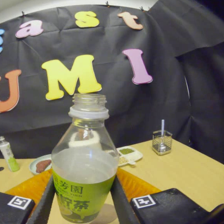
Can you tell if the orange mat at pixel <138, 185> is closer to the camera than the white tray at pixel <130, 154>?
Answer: yep
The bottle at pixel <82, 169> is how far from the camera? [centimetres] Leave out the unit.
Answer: 8.4
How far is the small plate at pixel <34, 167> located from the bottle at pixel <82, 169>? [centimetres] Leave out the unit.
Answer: 52.9
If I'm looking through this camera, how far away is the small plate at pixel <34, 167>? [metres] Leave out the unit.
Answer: 0.431
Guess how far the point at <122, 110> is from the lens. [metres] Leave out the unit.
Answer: 0.734
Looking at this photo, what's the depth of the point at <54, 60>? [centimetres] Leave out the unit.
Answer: 65.2
